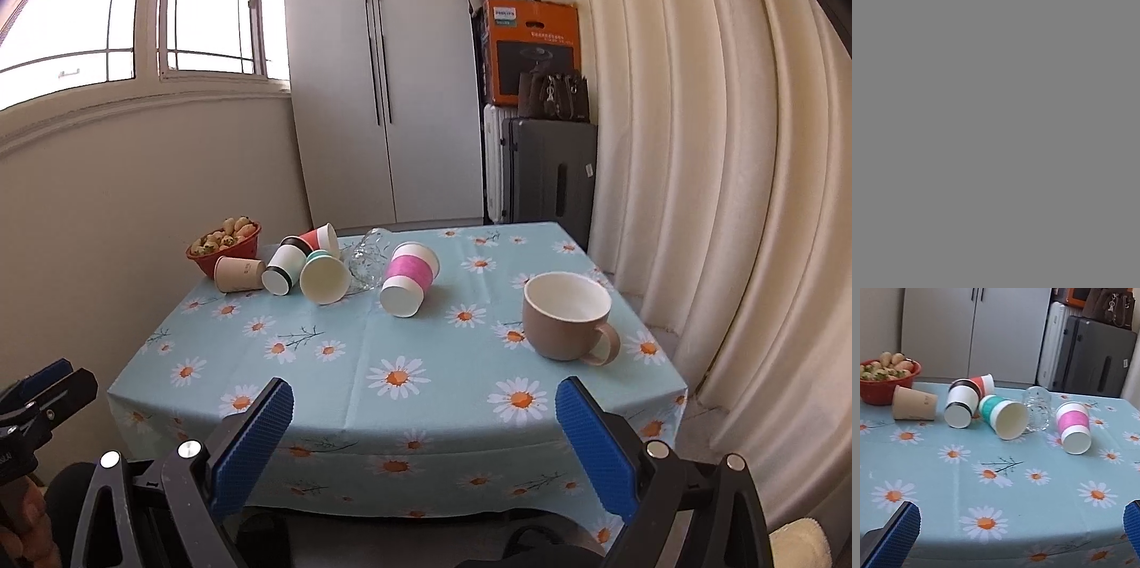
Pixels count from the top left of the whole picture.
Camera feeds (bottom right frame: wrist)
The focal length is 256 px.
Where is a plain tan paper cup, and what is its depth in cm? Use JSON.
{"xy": [913, 404], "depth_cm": 45.8}
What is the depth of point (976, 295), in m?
1.509
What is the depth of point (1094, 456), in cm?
48.7
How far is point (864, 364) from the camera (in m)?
0.518
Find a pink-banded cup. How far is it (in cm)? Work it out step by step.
Location: (1073, 426)
Edge pixels: (1058, 431), (1089, 425)
Size in pixels = √((1089 − 1058)² + (431 − 425)²) = 32 px
Real size ≈ 6.0 cm
Depth = focal length × real size / size in pixels = 256 × 6.0 / 32 = 48.0 cm
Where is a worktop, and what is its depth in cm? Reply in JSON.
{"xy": [948, 487], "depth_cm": 34.8}
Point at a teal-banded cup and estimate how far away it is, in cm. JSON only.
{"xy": [1003, 415], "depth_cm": 46.2}
